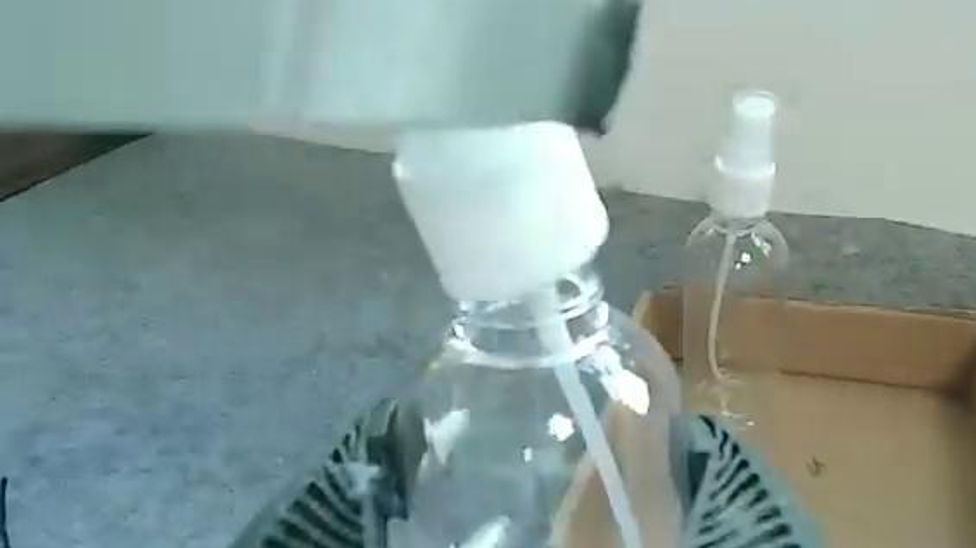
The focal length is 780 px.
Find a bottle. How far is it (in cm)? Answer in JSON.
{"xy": [546, 398], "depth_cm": 9.6}
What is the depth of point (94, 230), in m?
0.563
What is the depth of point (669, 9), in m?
0.461
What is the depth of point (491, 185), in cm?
8.5
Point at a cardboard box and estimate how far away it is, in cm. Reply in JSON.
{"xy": [907, 445], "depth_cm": 32.3}
